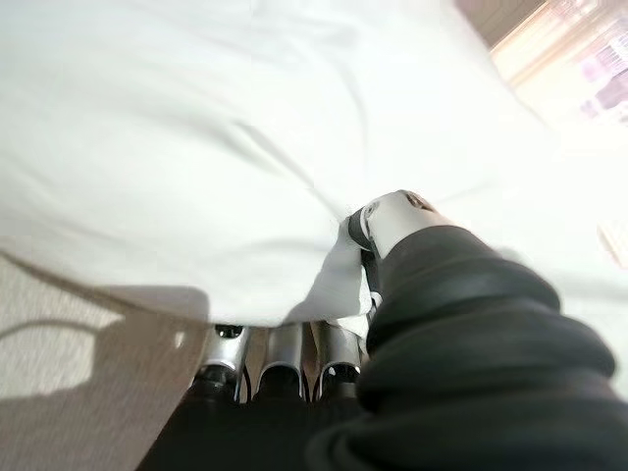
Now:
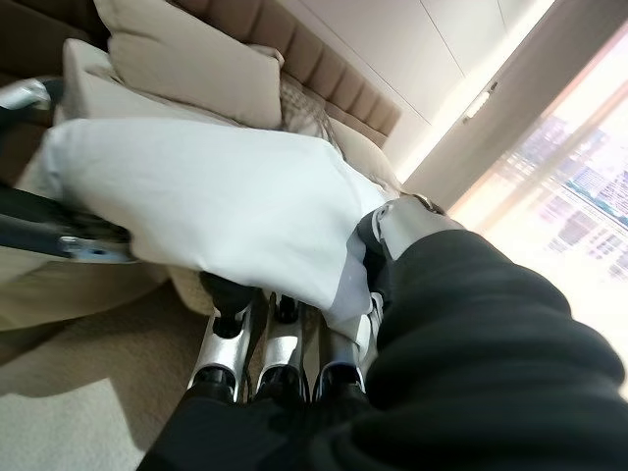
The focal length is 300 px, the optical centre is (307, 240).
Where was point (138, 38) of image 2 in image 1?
out of view
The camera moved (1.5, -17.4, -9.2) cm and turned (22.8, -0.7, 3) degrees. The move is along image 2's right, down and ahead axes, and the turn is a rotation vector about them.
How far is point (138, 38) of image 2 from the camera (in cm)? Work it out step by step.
Match in image 1: out of view, so can't triangulate
Depth ~ 85.5 cm
